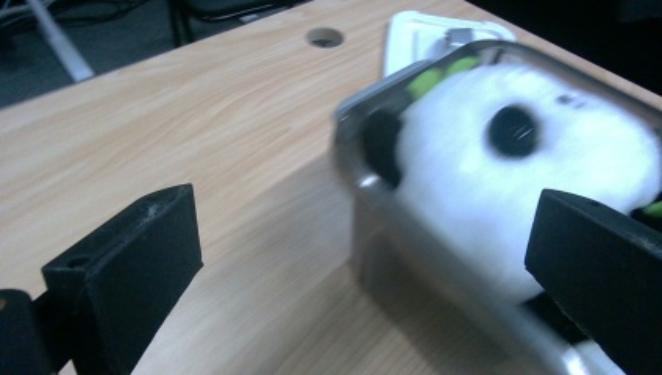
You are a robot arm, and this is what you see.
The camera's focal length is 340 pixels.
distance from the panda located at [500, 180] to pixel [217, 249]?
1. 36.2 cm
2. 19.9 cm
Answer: 2
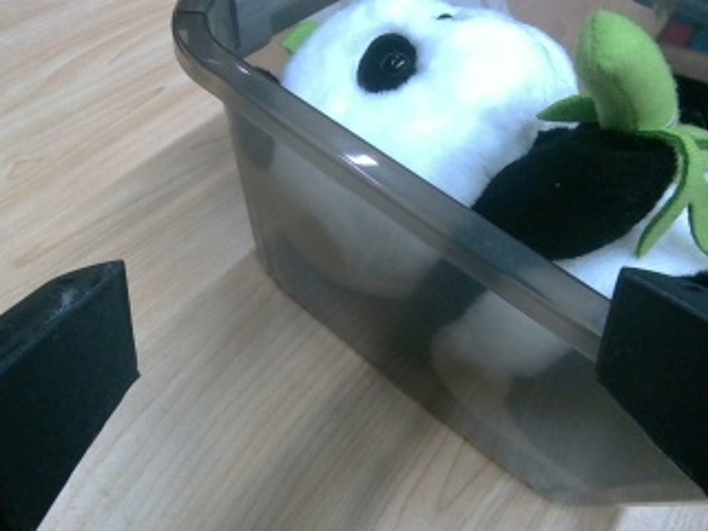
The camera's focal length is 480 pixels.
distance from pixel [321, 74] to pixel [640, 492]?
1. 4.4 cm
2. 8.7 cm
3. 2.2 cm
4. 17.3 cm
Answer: 4
